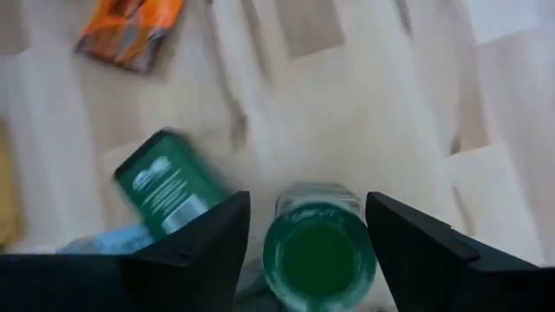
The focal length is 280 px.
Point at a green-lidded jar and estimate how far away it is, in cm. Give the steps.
Pixel: (318, 254)
Opposite edges: (264, 247), (372, 247)
Size in the image = 372 − 264 = 108 px
Real size ≈ 4.0 cm
Distance = focal length × real size / size in the image = 280 × 4.0 / 108 = 10.4 cm
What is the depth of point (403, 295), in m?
0.08
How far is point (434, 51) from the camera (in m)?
0.20
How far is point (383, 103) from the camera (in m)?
0.21
